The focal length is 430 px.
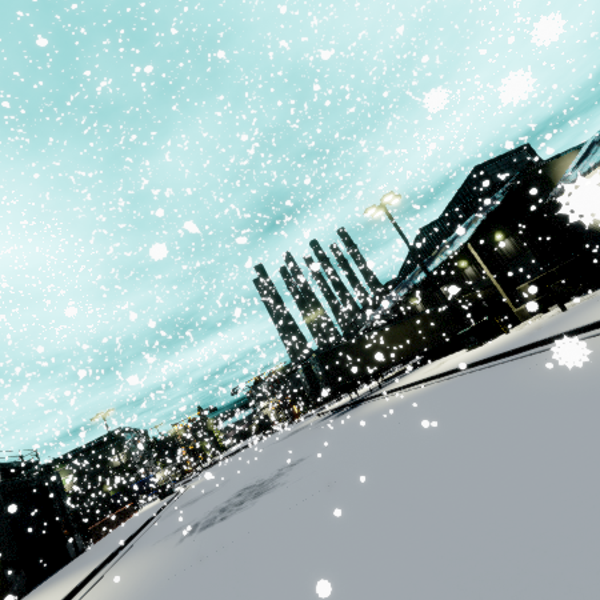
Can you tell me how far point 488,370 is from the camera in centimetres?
1504

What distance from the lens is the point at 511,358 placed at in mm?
14513

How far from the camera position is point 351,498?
7840 millimetres

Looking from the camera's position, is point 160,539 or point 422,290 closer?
point 160,539

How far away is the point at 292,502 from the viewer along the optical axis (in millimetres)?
10066

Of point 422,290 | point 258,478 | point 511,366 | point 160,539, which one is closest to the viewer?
point 511,366

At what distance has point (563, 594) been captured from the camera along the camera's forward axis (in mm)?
2968

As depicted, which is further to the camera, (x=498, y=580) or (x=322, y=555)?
(x=322, y=555)

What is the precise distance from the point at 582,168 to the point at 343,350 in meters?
18.0

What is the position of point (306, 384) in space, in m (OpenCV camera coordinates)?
(0.31, 7.10, 36.35)

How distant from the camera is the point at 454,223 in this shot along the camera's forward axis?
118 ft

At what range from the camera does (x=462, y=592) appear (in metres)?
3.49

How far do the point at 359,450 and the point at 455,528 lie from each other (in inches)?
316

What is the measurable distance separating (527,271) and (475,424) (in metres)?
26.7

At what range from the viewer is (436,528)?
4.84 metres

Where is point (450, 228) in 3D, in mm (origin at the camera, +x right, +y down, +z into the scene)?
(12192, -5966, 36577)

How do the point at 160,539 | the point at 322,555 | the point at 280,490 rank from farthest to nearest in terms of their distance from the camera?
the point at 160,539
the point at 280,490
the point at 322,555

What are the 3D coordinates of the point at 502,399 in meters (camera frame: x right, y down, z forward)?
(4.24, 2.10, 9.59)

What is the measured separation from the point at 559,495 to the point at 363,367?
2731 centimetres

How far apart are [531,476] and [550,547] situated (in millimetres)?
1565

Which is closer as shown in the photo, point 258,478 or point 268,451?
point 258,478

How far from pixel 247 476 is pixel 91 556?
7941mm

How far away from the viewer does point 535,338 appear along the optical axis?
14.7 meters
